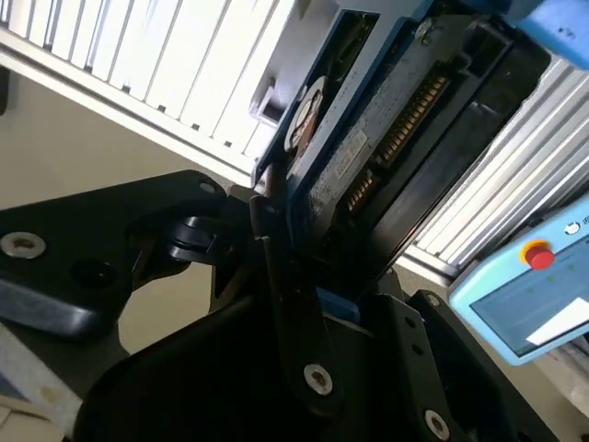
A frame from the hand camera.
The distance between the lens and pixel (x=140, y=182) is 92 mm.
Looking at pixel (x=328, y=260) and pixel (x=227, y=58), the one further back is pixel (x=227, y=58).
Looking at pixel (x=237, y=253) and pixel (x=143, y=70), what sits nearer the lens is pixel (x=237, y=253).
The direct distance between pixel (x=328, y=260) and pixel (x=109, y=49) works out to 377 mm.
